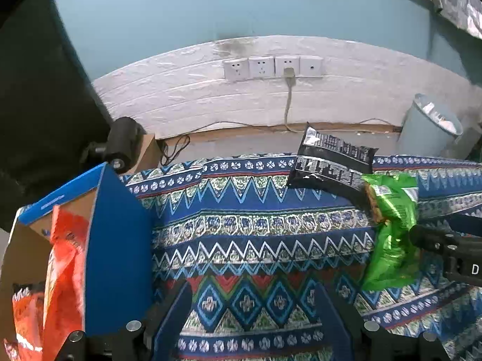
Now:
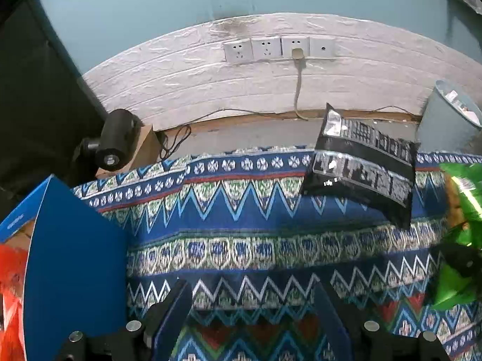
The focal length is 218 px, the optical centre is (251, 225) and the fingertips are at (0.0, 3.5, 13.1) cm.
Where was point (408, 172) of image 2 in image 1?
[365, 169]
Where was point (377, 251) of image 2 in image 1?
[344, 227]
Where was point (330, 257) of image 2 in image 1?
[308, 229]
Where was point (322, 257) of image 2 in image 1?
[303, 229]
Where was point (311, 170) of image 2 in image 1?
[294, 169]
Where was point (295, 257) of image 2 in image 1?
[283, 228]
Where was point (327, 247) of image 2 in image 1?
[306, 222]
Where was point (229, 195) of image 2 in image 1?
[236, 186]
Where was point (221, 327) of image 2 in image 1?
[231, 276]
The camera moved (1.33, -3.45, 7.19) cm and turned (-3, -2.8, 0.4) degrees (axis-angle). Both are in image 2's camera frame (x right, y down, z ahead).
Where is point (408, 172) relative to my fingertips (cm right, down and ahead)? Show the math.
Match in image 1: (365, 169)
Lens distortion: too large to triangulate
Depth ≈ 14.6 cm
Right of the camera ≈ 13.3 cm
Down from the camera ≈ -4.5 cm
Offset = (right, down, depth) - fingertips = (13.3, -4.5, 14.6) - (0.0, 3.5, 13.1) = (13.3, -8.0, 1.5) cm
Between the fingers? no
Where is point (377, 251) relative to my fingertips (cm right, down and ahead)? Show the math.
Match in image 1: (344, 227)
Lens distortion: too large to triangulate
Depth ≈ 16.6 cm
Right of the camera ≈ 11.0 cm
Down from the camera ≈ 2.3 cm
Offset = (right, down, depth) - fingertips = (11.0, 2.3, 16.6) - (0.0, 3.5, 13.1) = (11.0, -1.2, 3.5) cm
Between the fingers? no
